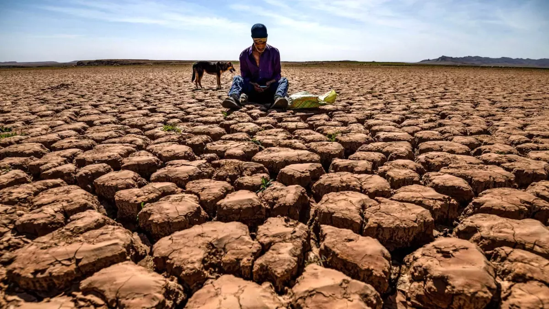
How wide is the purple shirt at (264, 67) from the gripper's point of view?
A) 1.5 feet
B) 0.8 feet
A) 1.5 feet
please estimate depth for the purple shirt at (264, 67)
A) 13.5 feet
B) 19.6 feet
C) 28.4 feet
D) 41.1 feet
A) 13.5 feet
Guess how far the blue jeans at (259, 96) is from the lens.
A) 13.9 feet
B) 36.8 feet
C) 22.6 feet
A) 13.9 feet
